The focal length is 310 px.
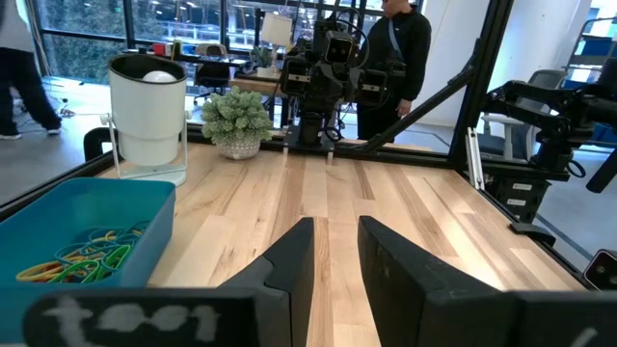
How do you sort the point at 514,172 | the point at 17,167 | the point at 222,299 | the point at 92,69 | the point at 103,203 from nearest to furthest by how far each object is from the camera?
the point at 222,299 → the point at 103,203 → the point at 514,172 → the point at 17,167 → the point at 92,69

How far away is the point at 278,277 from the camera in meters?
0.07

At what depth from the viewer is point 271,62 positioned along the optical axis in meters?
2.32

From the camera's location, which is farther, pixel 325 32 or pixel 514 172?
pixel 514 172

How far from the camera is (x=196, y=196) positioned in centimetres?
50.4

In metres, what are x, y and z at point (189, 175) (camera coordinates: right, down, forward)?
(-0.222, -0.002, 0.572)

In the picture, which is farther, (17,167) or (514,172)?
(17,167)

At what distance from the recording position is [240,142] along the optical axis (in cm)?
63.7

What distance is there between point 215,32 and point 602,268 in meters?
4.00

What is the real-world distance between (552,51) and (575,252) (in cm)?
247.5

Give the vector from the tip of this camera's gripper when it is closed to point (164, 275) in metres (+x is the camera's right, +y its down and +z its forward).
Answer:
(-0.167, 0.087, 0.224)

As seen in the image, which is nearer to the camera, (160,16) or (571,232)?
(571,232)

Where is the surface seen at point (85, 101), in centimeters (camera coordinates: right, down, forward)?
(-275.2, -91.7, 377.5)

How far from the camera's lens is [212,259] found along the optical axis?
0.36 metres

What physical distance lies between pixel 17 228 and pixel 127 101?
21.7cm

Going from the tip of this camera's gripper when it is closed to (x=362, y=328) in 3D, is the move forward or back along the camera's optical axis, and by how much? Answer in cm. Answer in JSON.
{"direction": "forward", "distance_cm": 18.6}

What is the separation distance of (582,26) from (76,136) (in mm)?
5540

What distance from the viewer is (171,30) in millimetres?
3649

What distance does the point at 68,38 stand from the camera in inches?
148.71

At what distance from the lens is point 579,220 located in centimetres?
273.4

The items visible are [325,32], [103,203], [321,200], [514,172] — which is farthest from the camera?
[514,172]

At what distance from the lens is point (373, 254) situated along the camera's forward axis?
3.39 inches

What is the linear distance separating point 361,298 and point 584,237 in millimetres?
3038

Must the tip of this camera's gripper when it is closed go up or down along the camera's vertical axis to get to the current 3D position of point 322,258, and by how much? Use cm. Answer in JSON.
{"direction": "down", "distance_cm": 8.3}

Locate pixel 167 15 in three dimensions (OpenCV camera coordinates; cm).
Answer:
(-166.4, -186.9, 359.4)

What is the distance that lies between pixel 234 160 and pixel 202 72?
3.08 meters

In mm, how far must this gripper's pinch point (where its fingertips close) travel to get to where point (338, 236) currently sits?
336
